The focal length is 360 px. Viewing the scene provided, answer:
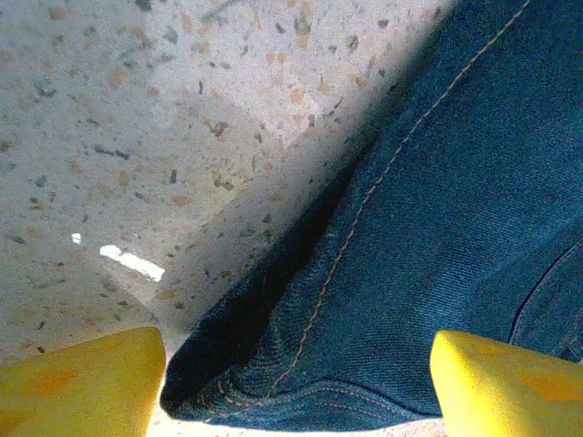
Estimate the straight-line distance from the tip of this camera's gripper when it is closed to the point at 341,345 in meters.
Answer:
0.032

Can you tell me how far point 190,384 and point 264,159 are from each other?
0.066 m

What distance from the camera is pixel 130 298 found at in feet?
0.274

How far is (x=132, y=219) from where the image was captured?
75 millimetres

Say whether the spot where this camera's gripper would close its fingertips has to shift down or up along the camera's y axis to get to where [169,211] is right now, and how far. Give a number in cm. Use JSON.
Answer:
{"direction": "up", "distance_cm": 3.6}

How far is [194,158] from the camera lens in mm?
75

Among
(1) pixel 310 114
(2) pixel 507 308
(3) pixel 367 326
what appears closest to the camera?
(1) pixel 310 114

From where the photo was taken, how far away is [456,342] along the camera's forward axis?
0.263ft

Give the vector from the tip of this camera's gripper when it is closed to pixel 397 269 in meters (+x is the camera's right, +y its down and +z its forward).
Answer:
(0.035, -0.017, 0.029)

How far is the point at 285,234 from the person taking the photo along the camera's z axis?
3.85 inches

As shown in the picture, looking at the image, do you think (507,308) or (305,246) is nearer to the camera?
(305,246)

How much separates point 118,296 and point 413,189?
88 millimetres

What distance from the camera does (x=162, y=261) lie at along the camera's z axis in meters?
0.083

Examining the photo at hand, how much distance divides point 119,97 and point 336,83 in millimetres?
47

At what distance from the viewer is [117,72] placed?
0.199 ft

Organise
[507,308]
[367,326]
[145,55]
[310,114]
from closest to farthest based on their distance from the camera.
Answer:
1. [145,55]
2. [310,114]
3. [367,326]
4. [507,308]

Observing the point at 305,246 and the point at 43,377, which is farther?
the point at 305,246

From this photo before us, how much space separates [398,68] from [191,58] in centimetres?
5.3

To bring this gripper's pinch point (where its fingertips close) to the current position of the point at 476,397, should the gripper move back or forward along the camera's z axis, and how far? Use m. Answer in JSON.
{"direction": "back", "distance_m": 0.022}

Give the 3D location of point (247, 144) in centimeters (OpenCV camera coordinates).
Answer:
(-1.0, -1.6, 7.9)

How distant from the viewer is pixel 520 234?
0.150 metres

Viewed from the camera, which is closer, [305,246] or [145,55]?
[145,55]

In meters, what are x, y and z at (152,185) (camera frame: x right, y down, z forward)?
(-0.029, -0.007, 0.073)

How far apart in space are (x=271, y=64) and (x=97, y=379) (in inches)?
2.79

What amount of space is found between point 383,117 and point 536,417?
0.072 meters

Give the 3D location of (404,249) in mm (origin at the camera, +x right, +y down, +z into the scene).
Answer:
(39, 11, 120)

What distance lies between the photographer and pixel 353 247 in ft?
0.338
